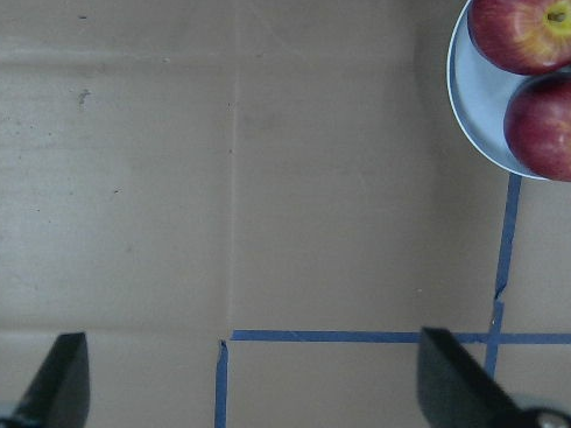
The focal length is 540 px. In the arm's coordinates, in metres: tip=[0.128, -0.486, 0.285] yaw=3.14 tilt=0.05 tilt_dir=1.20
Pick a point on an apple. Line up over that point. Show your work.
Apple: pixel (524, 11)
Spot straight below the gripper: (231, 172)
Error right in the image ≈ 0.191 m
Error up in the image ≈ 0.116 m
Image right, in the arm's axes = (cos(yaw), sin(yaw)) = (cos(3.14), sin(3.14)) = (-1.000, 0.002)
Image up, in the arm's axes = (-sin(yaw), cos(yaw)) = (-0.002, -1.000)
Move = error right × image right + error up × image up = 0.191 × (-1.000, 0.002) + 0.116 × (-0.002, -1.000) = (-0.191, -0.116) m
New position = tip + move = (0.128, -0.486) + (-0.191, -0.116) = (-0.063, -0.602) m
Length of the move = √((-0.191)² + (-0.116)²) = 0.223 m
Lined up before the move (within 0.02 m)? 0.223 ≥ 0.02, so no
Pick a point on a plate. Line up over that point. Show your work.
Plate: pixel (480, 89)
Spot straight below the gripper: (231, 172)
Error right in the image ≈ 0.195 m
Error up in the image ≈ 0.063 m
Image right, in the arm's axes = (cos(yaw), sin(yaw)) = (cos(3.14), sin(3.14)) = (-1.000, 0.002)
Image up, in the arm's axes = (-sin(yaw), cos(yaw)) = (-0.002, -1.000)
Move = error right × image right + error up × image up = 0.195 × (-1.000, 0.002) + 0.063 × (-0.002, -1.000) = (-0.195, -0.063) m
New position = tip + move = (0.128, -0.486) + (-0.195, -0.063) = (-0.067, -0.549) m
Length of the move = √((-0.195)² + (-0.063)²) = 0.205 m
Lined up before the move (within 0.02 m)? 0.205 ≥ 0.02, so no
